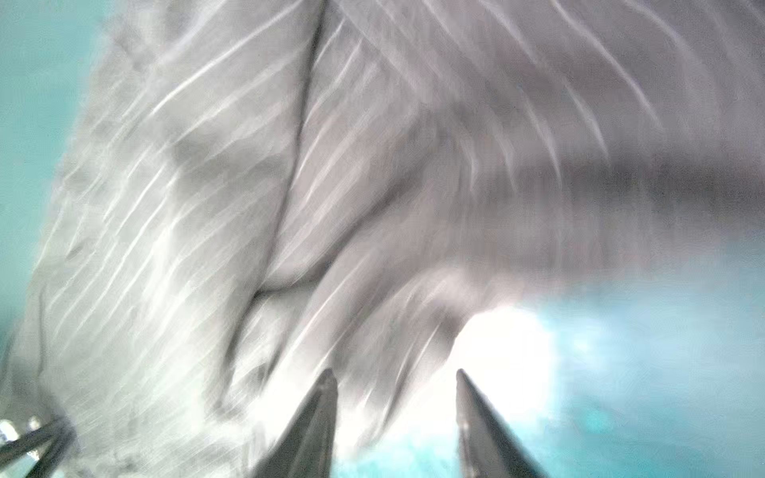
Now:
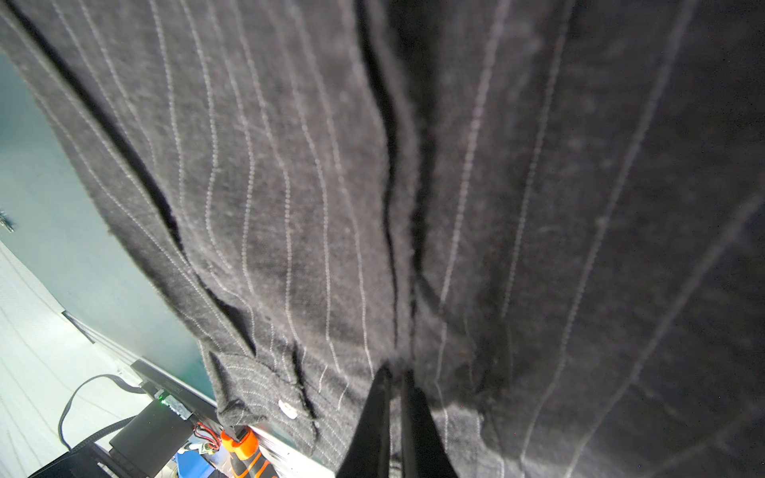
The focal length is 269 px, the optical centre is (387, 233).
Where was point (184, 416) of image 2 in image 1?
out of view
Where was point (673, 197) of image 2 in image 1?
out of view
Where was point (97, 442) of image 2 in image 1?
out of view
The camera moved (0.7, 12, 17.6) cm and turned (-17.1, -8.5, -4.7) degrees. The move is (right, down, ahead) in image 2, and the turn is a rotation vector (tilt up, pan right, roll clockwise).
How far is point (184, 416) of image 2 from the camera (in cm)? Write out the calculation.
Same point in image 1: out of view, so can't triangulate
Depth ≈ 31.9 cm
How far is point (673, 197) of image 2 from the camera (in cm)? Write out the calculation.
Same point in image 1: out of view, so can't triangulate
Depth ≈ 4.0 cm
